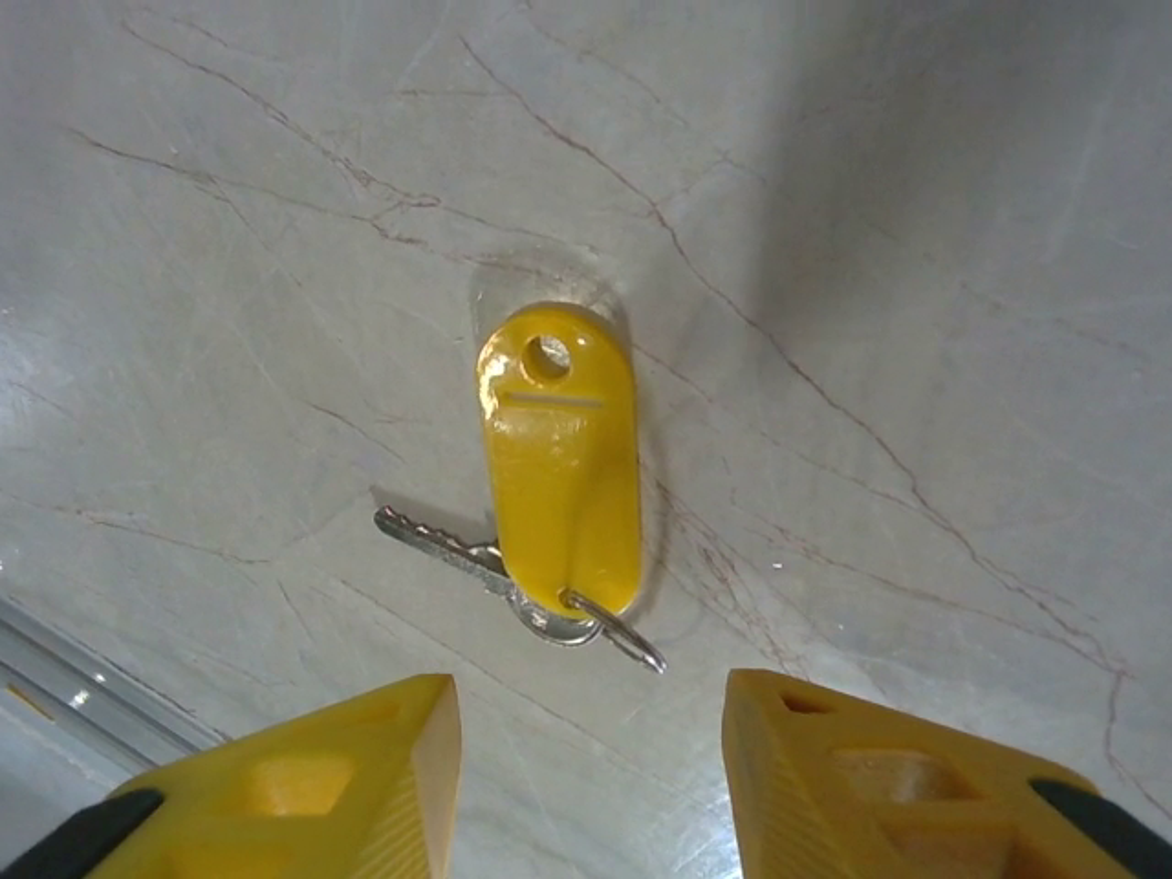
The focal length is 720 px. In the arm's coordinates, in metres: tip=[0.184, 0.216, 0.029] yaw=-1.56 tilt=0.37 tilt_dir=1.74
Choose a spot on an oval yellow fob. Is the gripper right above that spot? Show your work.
Oval yellow fob: at (555, 374)
Going straight down, the gripper lands at: (634, 614)
Error right in the picture ≈ -0.011 m
Error up in the picture ≈ 0.039 m
Picture right, in the arm's axes = (cos(yaw), sin(yaw)) = (cos(-1.56), sin(-1.56)) = (0.011, -1.000)
Picture up, in the arm's axes = (-sin(yaw), cos(yaw)) = (1.000, 0.011)
Move = error right × picture right + error up × picture up = -0.011 × (0.011, -1.000) + 0.039 × (1.000, 0.011) = (0.039, 0.011) m
Target = tip + move = (0.184, 0.216) + (0.039, 0.011) = (0.223, 0.227) m
Length of the move = √(0.039² + 0.011²) = 0.041 m
Lined up (within 0.02 m)? 0.041 ≥ 0.02, so no
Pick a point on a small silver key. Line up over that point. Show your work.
Small silver key: at (478, 559)
Going straight down, the gripper lands at: (634, 614)
Error right in the picture ≈ -0.027 m
Error up in the picture ≈ 0.001 m
Picture right, in the arm's axes = (cos(yaw), sin(yaw)) = (cos(-1.56), sin(-1.56)) = (0.011, -1.000)
Picture up, in the arm's axes = (-sin(yaw), cos(yaw)) = (1.000, 0.011)
Move = error right × picture right + error up × picture up = -0.027 × (0.011, -1.000) + 0.001 × (1.000, 0.011) = (0.001, 0.027) m
Target = tip + move = (0.184, 0.216) + (0.001, 0.027) = (0.185, 0.243) m
Length of the move = √(0.001² + 0.027²) = 0.027 m
Lined up before moving (within 0.02 m)? 0.027 ≥ 0.02, so no
